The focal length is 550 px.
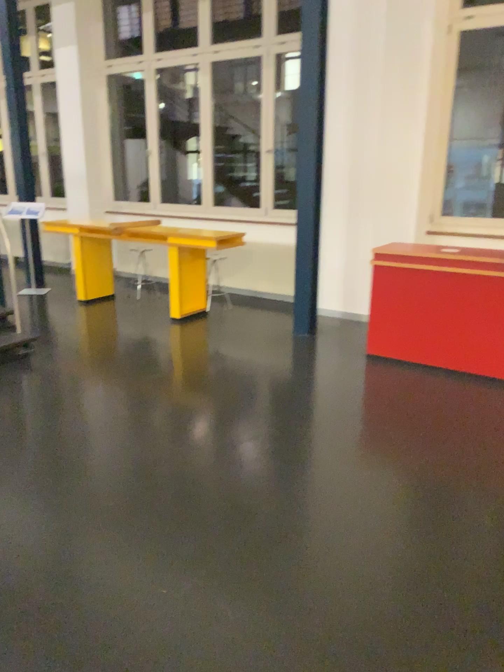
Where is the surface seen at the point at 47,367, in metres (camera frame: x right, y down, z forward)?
(-1.54, 0.29, 4.19)

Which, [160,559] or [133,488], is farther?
[133,488]

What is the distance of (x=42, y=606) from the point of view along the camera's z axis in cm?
191

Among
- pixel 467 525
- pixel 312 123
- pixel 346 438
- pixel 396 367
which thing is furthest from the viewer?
pixel 312 123

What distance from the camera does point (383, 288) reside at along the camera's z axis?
14.3ft

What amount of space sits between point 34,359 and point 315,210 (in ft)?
8.78

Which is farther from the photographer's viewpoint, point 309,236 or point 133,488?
point 309,236

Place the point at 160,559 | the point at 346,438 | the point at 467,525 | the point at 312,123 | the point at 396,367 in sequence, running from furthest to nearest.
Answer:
the point at 312,123 > the point at 396,367 > the point at 346,438 > the point at 467,525 > the point at 160,559

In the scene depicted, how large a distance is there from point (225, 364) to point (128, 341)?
106cm

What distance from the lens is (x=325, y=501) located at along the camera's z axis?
253cm

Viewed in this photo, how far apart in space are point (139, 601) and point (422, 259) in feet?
10.3

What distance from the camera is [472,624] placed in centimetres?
184

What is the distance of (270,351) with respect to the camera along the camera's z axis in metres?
4.53

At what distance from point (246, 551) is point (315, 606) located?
0.37 m

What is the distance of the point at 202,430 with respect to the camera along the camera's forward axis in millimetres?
3201

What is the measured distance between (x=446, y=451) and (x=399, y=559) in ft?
3.20

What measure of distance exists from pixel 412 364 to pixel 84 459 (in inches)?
101

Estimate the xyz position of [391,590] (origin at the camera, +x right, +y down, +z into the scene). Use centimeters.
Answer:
(50, 94, 199)

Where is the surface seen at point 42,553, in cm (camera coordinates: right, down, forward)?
(-82, 88, 216)

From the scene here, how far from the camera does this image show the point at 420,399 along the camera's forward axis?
3666 millimetres

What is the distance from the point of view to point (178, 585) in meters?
2.01

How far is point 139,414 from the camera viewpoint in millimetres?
3400
